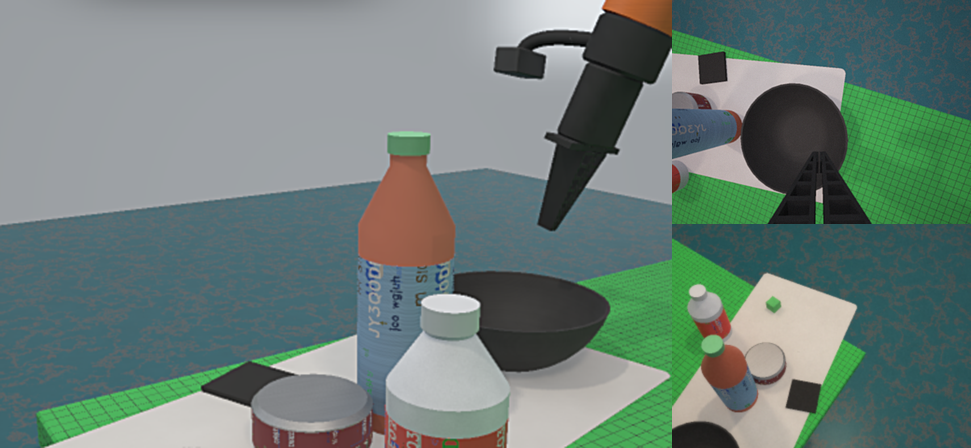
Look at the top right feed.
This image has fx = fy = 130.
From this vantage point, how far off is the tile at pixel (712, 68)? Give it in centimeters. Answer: 27.0 centimeters
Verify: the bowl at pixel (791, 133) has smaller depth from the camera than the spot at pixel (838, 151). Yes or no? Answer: no
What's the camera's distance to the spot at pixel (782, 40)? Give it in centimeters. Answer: 113.0 centimeters
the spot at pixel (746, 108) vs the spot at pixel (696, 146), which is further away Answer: the spot at pixel (746, 108)
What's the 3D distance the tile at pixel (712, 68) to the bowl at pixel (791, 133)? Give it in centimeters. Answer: 21.6 centimeters
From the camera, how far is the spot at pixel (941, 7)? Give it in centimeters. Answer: 96.5 centimeters
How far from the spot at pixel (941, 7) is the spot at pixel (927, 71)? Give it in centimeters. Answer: 48.5 centimeters
